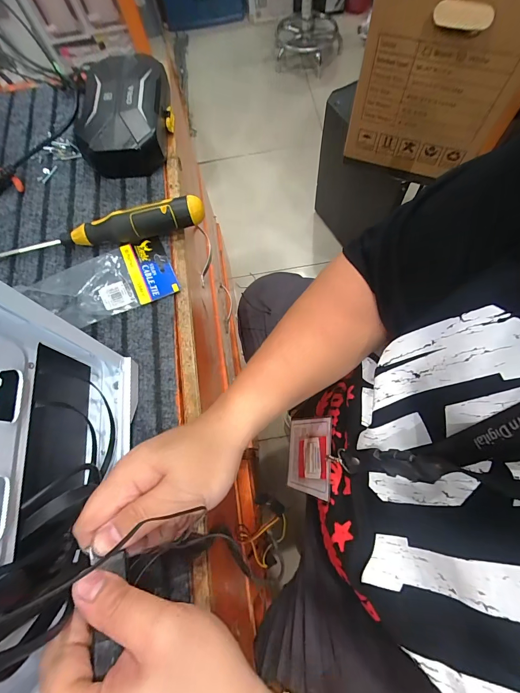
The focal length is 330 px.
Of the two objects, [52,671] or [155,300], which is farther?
[155,300]

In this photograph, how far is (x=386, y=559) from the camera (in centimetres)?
31.1

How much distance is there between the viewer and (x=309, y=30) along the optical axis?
5.055 ft

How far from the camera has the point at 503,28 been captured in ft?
1.61

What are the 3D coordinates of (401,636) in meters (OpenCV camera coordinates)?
(0.115, 0.234, 0.270)

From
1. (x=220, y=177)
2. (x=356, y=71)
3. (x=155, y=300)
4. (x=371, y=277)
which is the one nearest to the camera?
(x=371, y=277)

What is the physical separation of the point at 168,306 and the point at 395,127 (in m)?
0.65

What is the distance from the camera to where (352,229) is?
4.000 feet

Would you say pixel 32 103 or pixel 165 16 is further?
pixel 165 16

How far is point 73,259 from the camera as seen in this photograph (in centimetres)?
42.7

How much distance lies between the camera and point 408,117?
66.8cm

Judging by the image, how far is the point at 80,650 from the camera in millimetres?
197

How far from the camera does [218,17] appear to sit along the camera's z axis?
5.238 ft

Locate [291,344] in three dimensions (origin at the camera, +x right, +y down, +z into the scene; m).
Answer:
(0.030, -0.002, 0.315)

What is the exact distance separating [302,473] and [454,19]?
719mm

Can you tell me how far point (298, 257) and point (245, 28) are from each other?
1274mm

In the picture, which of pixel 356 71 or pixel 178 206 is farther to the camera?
pixel 356 71

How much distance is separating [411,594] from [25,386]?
0.34 metres

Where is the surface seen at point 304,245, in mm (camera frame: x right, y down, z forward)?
(174, -397, 1280)

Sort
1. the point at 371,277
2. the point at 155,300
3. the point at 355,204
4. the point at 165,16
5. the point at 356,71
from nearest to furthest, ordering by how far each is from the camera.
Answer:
the point at 371,277 < the point at 155,300 < the point at 355,204 < the point at 165,16 < the point at 356,71

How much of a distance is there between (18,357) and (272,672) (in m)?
0.54

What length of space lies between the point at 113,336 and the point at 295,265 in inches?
39.48

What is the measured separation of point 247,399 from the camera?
289 mm
